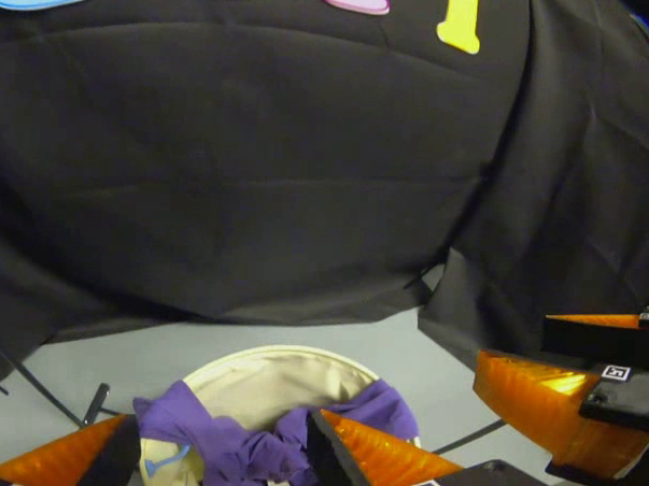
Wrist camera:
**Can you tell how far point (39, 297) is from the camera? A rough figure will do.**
about 0.58 metres

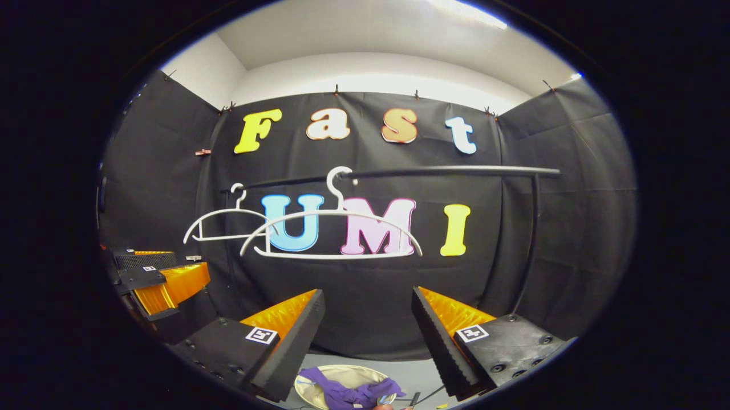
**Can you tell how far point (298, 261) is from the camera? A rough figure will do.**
about 0.80 metres

